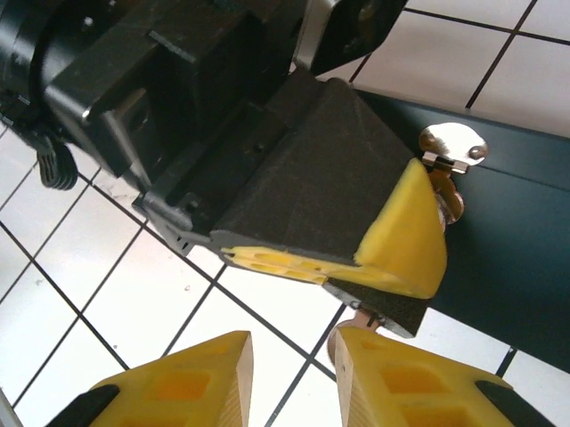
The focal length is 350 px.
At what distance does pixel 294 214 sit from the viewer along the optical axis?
90mm

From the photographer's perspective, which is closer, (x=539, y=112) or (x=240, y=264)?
(x=240, y=264)

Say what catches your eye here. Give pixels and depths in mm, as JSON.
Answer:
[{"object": "dark blue-and-yellow swirl-painted box", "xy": [521, 253], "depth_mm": 119}]

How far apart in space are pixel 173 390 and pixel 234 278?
0.216m

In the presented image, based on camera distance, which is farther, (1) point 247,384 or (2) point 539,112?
(2) point 539,112

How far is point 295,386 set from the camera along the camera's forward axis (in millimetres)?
244

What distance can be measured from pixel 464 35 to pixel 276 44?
0.272 m

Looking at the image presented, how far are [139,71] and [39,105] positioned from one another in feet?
0.179

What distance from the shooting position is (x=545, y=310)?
117 millimetres

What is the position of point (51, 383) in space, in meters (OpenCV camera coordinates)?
(-0.208, 0.149, 0.310)

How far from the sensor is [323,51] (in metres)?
0.136

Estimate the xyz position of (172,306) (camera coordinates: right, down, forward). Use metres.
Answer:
(-0.095, 0.075, 0.296)

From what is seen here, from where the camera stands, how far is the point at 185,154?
0.315ft

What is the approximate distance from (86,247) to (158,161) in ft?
1.016

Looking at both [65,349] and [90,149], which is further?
[65,349]

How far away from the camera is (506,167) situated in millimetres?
117

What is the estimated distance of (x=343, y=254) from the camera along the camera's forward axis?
8.8cm

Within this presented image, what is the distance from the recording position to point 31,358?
1.070ft
